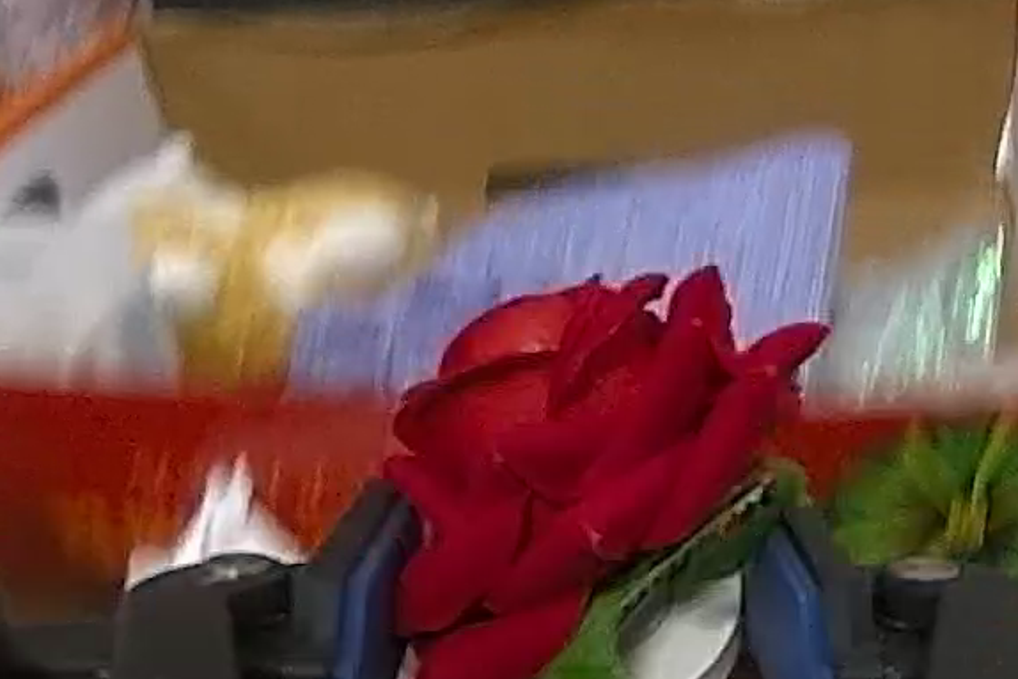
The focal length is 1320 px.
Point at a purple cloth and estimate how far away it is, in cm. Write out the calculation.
Position in the image: (759, 210)
Edges: (296, 329), (843, 223)
Span in pixels = √((843 - 296)² + (329 - 223)²) = 557 px
True span ≈ 13.2 cm
Distance = focal length · true span / span in pixels = 1320 · 13.2 / 557 = 31.3 cm
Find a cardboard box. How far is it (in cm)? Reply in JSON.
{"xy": [967, 107], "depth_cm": 43.8}
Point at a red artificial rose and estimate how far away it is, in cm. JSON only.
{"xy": [582, 426], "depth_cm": 12.3}
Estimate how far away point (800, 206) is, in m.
0.298
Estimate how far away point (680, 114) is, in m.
0.458
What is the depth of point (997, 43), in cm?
42.6
